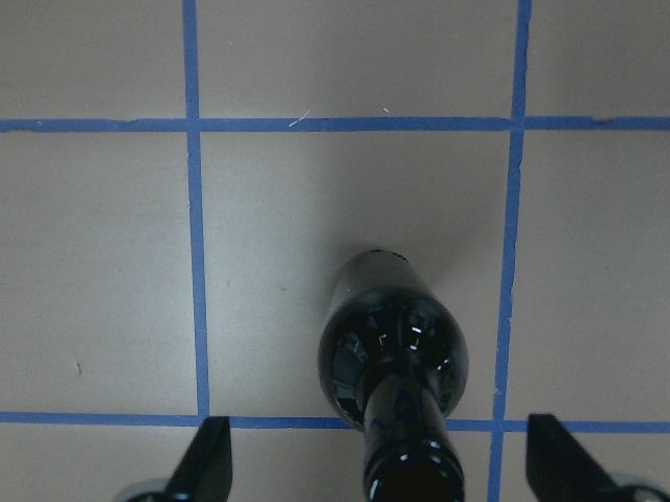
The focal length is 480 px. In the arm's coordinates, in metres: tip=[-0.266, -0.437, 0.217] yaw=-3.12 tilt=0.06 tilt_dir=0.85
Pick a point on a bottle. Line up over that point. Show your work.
Bottle: at (392, 350)
Spot straight below the gripper: (375, 426)
Error right in the picture ~ 0.009 m
Error up in the picture ~ 0.009 m
Picture right, in the arm's axes = (cos(yaw), sin(yaw)) = (cos(-3.12), sin(-3.12)) = (-1.000, -0.022)
Picture up, in the arm's axes = (-sin(yaw), cos(yaw)) = (0.022, -1.000)
Move = error right * picture right + error up * picture up = 0.009 * (-1.000, -0.022) + 0.009 * (0.022, -1.000) = (-0.009, -0.009) m
Goal = tip + move = (-0.266, -0.437) + (-0.009, -0.009) = (-0.275, -0.446) m
Distance to move = sqrt((-0.009)**2 + (-0.009)**2) = 0.013 m
Lined up before moving (within 0.02 m)? 0.013 < 0.02, so yes
